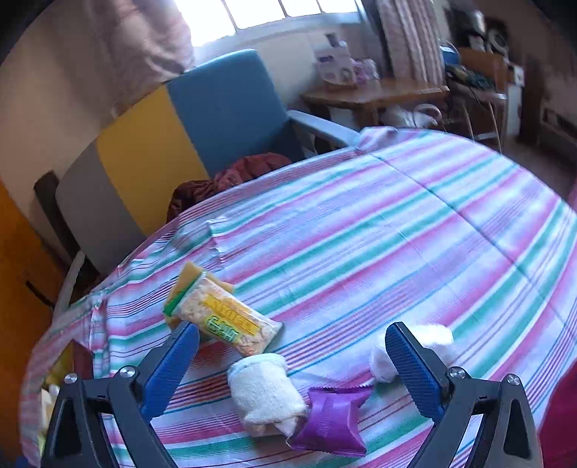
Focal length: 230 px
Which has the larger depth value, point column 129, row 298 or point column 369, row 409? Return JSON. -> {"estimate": "point column 129, row 298"}
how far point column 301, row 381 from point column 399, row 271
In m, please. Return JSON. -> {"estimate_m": 0.155}
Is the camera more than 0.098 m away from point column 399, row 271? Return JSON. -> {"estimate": true}
